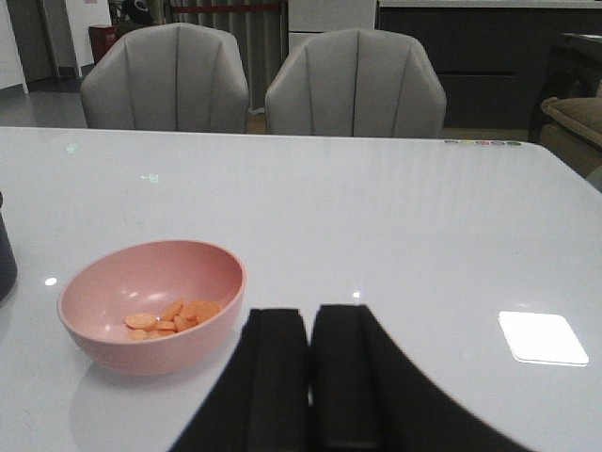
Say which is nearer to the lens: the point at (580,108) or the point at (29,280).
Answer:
Looks like the point at (29,280).
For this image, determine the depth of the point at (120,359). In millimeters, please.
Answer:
About 303 mm from the camera.
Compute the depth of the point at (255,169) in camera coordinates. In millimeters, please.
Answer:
Looks like 744 mm.
